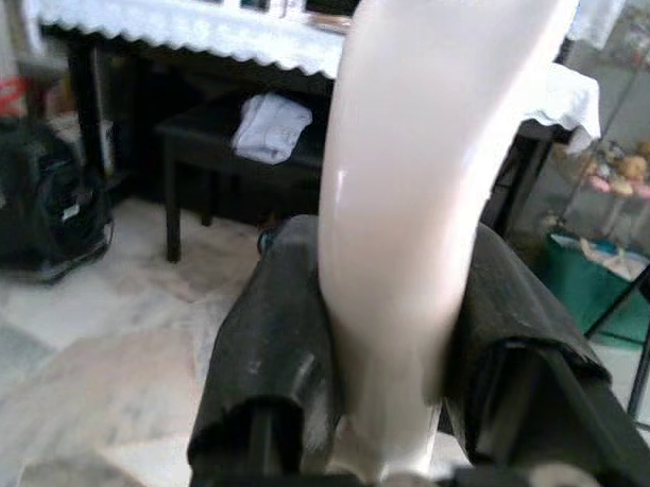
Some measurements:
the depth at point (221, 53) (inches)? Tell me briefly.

About 40.6 inches from the camera.

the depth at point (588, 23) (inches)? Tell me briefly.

About 43.3 inches from the camera.

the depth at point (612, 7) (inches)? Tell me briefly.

About 42.3 inches from the camera.

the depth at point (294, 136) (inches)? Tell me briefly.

About 41.9 inches from the camera.

